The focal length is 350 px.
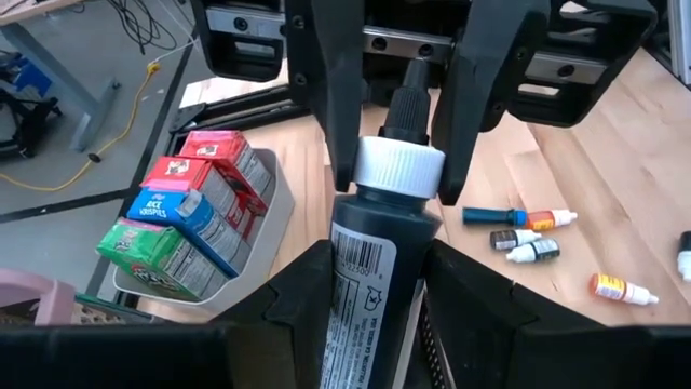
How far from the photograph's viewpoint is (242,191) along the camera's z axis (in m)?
0.414

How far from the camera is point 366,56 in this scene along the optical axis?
6.53 inches

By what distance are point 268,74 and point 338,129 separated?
0.294ft

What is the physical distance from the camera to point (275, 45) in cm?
17.2

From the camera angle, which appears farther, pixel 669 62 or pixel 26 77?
pixel 26 77

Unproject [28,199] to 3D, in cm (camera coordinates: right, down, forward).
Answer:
(-195.0, 0.8, 210.9)

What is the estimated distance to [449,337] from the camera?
0.279ft

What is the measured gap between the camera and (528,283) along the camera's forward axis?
345mm

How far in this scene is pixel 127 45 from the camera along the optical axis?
3.076 metres

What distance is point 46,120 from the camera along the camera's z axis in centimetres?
258.8

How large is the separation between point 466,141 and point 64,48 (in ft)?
14.636

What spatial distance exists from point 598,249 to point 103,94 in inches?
126.58

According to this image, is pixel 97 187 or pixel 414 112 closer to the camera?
pixel 414 112

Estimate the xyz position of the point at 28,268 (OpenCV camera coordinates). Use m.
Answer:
(-1.638, 0.361, 1.773)

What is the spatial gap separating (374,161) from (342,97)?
1.02 inches

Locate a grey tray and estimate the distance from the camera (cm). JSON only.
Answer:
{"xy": [274, 211], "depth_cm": 41.7}

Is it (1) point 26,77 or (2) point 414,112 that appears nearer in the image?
(2) point 414,112

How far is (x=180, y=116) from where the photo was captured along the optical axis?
62.5 cm
